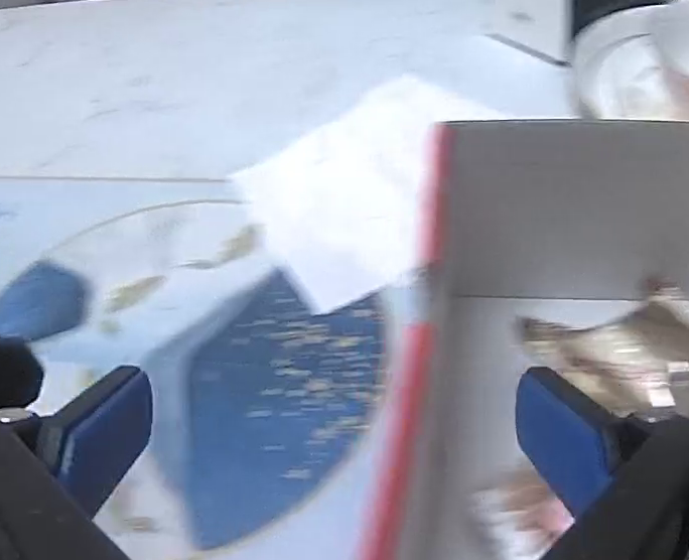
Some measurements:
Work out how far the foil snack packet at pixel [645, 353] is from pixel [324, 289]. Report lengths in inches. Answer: approximately 7.0 inches
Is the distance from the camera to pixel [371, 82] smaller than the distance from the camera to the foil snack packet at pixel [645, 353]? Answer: no
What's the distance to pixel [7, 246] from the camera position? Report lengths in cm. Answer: approximately 46.6 centimeters
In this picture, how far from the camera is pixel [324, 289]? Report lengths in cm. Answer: approximately 40.5 centimeters
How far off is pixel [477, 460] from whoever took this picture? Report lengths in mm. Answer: approximately 316 millimeters
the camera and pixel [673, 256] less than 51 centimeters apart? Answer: yes
